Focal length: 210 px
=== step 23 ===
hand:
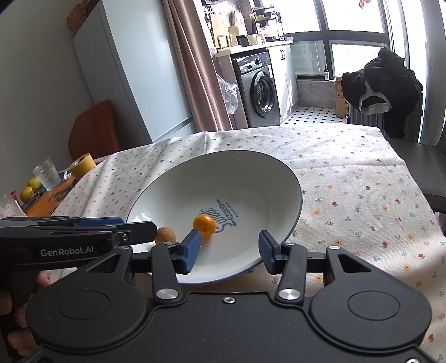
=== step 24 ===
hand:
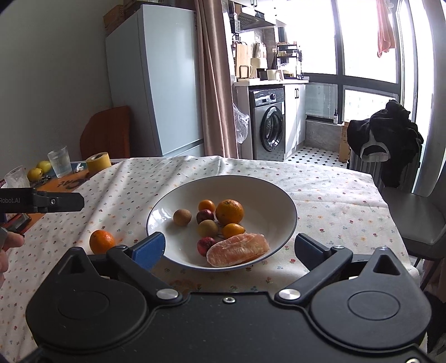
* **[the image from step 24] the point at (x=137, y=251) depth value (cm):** 9
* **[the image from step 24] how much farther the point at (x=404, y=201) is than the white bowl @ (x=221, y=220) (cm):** 48
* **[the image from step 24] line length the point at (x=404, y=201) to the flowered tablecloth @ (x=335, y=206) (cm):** 84
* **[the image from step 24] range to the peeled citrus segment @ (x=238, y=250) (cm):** 23
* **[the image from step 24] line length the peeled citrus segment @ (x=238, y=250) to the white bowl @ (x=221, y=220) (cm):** 7
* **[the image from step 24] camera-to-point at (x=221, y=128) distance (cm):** 129
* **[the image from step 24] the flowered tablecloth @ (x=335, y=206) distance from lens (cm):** 32
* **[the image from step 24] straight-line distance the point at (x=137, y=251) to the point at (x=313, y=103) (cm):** 296
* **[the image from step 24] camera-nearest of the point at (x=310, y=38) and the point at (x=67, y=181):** point at (x=67, y=181)
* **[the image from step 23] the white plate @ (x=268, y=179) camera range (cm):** 26
